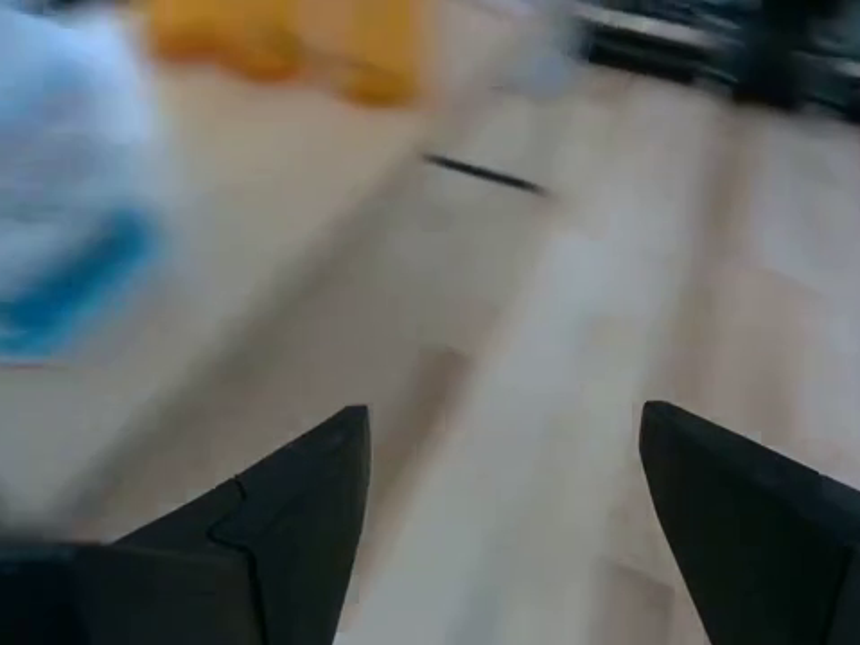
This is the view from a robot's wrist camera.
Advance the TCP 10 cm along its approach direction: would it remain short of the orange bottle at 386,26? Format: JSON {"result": true}
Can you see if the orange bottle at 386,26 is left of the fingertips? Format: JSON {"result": true}
